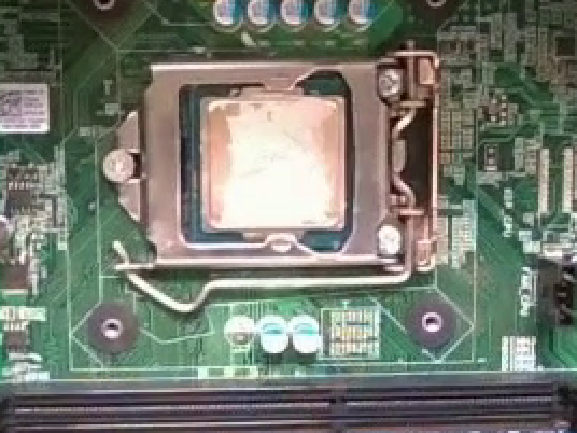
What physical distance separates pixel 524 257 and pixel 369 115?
0.166 ft

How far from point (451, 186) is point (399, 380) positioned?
0.047 metres

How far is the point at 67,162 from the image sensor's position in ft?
0.633

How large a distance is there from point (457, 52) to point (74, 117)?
8.9cm

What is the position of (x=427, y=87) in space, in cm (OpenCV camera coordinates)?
(3.1, -2.9, 19.7)

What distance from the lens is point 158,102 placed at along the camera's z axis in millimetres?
189

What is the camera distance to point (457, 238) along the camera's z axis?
0.203 m

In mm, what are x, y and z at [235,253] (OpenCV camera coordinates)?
(-12, 8, 193)

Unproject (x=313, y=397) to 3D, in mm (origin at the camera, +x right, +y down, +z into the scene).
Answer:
(6, 42, 196)

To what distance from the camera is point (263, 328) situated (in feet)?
0.637

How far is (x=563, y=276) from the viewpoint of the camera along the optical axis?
0.665 ft

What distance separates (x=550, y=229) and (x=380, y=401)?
2.24 inches

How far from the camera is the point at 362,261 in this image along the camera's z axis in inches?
7.71

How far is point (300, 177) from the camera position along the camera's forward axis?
0.633 ft

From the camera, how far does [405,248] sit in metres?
0.198

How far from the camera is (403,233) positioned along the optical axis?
0.656ft

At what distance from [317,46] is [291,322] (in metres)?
0.064

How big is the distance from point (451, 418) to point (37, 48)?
0.417ft
